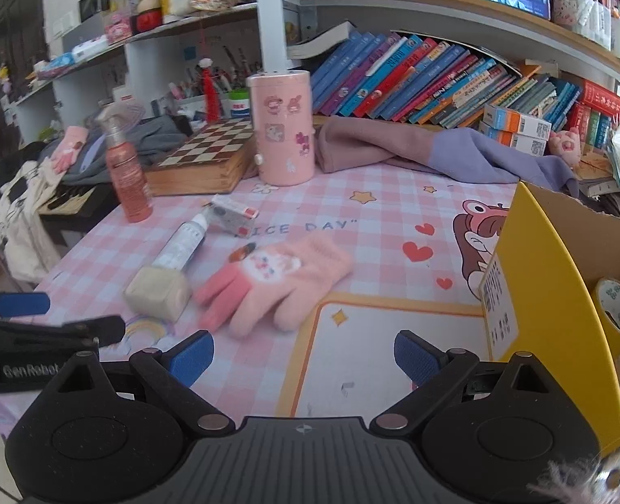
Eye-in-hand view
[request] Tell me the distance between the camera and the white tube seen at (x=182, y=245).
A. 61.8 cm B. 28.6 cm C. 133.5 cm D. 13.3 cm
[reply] B
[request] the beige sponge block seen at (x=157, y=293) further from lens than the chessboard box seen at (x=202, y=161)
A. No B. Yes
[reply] A
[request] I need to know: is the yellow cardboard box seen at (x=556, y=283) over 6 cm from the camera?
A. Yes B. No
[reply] A
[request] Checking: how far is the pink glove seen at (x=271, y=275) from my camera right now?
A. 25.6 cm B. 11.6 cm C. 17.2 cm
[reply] A
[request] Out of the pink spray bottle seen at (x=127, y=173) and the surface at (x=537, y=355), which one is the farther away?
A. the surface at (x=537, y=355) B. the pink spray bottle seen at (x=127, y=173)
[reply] B
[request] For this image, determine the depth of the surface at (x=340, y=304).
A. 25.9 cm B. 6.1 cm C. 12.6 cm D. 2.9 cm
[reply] A
